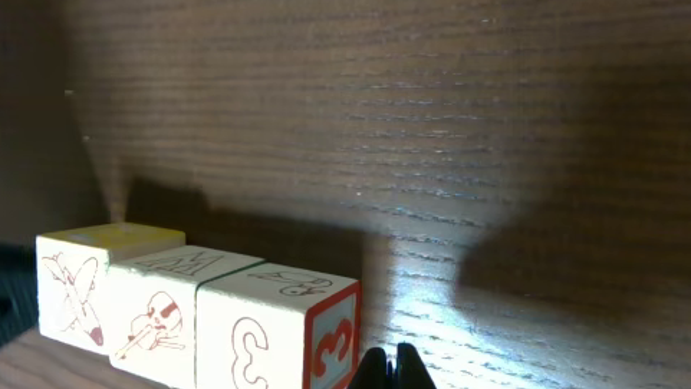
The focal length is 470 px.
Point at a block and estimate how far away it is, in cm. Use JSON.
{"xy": [276, 309], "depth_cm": 10.1}
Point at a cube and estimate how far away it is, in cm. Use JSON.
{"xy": [78, 253], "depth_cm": 12.4}
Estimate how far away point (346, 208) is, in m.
0.12
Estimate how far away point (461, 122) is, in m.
0.11
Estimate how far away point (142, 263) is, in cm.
12.1
